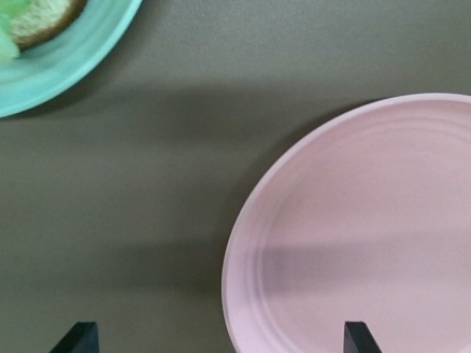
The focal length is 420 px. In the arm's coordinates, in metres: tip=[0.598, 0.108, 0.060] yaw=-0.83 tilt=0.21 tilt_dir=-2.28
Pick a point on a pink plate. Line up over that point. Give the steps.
Pink plate: pixel (425, 217)
Spot straight below the gripper: (225, 273)
Gap right in the image ≈ 0.110 m
Gap up in the image ≈ 0.016 m
Image right, in the arm's axes = (cos(yaw), sin(yaw)) = (cos(-0.83), sin(-0.83)) = (0.675, -0.738)
Image up, in the arm's axes = (-sin(yaw), cos(yaw)) = (0.738, 0.675)
Move = gap right × image right + gap up × image up = 0.110 × (0.675, -0.738) + 0.016 × (0.738, 0.675) = (0.086, -0.070) m
New position = tip + move = (0.598, 0.108) + (0.086, -0.070) = (0.684, 0.038) m
Length of the move = √(0.086² + (-0.070)²) = 0.111 m
Lined up before moving (within 0.02 m)? 0.111 ≥ 0.02, so no
